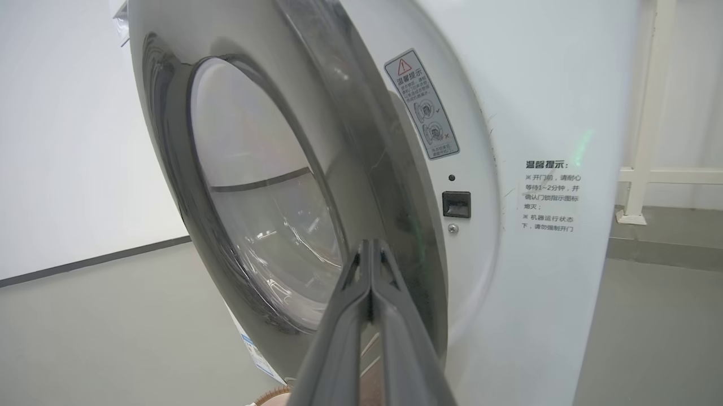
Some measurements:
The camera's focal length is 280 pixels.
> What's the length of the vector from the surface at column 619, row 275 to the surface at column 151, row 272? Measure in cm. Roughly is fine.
192
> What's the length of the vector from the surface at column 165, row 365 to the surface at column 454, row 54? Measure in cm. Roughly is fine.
101
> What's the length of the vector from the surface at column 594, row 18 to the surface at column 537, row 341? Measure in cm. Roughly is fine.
23
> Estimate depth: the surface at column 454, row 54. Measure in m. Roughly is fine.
0.19
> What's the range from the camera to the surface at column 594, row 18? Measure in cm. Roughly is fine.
14
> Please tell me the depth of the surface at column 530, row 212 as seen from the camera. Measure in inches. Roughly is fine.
8
